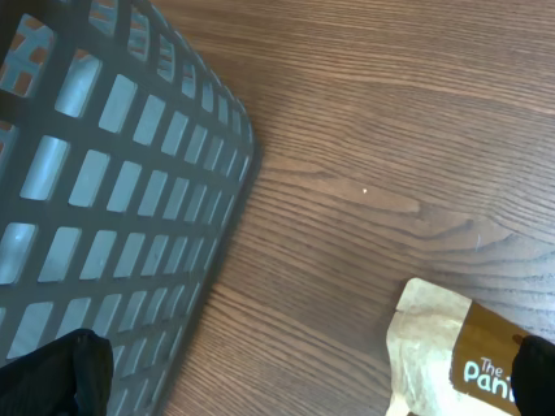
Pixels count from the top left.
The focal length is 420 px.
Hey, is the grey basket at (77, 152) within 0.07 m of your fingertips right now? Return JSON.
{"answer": false}
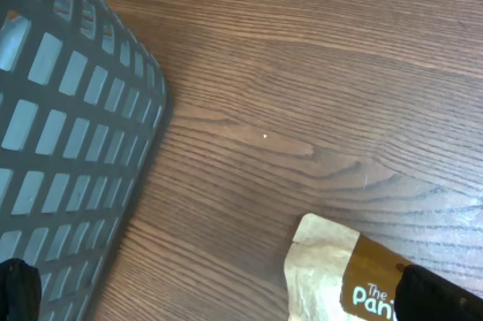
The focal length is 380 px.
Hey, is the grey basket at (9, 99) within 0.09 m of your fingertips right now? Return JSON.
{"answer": false}
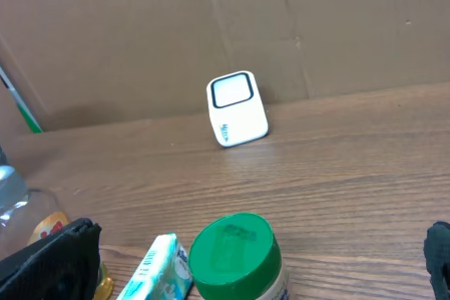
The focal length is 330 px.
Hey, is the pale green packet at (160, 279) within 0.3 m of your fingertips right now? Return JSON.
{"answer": true}
